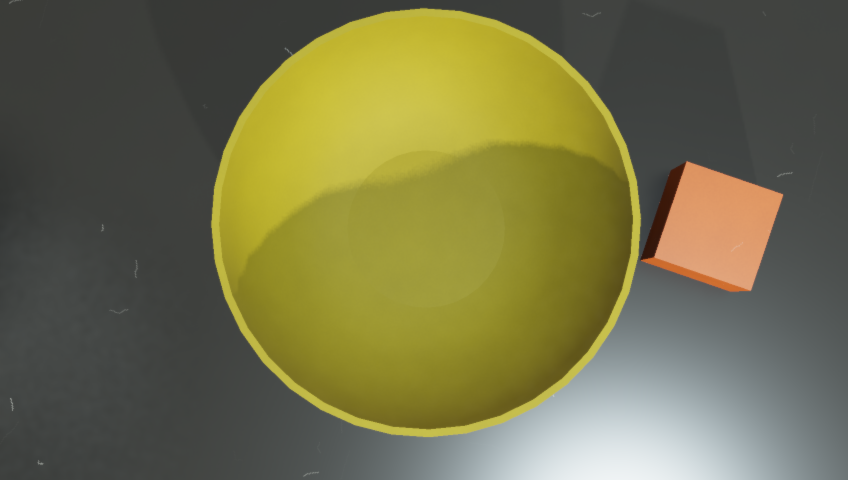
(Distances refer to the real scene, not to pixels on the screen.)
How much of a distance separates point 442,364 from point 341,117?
11.3cm

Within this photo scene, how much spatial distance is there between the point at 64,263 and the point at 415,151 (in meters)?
0.16

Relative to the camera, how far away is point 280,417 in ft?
2.16

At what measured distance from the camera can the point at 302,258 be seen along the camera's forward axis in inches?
25.52

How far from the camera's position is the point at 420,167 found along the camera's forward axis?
0.66m

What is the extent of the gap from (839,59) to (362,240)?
22.2cm

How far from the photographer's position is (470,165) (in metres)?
0.66

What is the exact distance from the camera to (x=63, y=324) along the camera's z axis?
0.66 metres

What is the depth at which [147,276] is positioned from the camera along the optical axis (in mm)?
661

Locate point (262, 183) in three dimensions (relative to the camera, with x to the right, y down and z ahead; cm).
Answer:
(-6.7, -2.3, 63.1)

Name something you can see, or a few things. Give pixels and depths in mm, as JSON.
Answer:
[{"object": "bowl", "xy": [426, 222], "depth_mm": 658}]

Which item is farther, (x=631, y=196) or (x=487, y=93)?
(x=487, y=93)

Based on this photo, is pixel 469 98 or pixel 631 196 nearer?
pixel 631 196

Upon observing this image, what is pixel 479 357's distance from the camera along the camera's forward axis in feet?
2.10

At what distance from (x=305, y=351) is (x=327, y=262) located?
4.7 centimetres

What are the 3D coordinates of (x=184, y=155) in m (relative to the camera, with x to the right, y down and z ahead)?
(-0.104, -0.037, 0.663)

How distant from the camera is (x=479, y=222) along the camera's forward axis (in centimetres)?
65.8
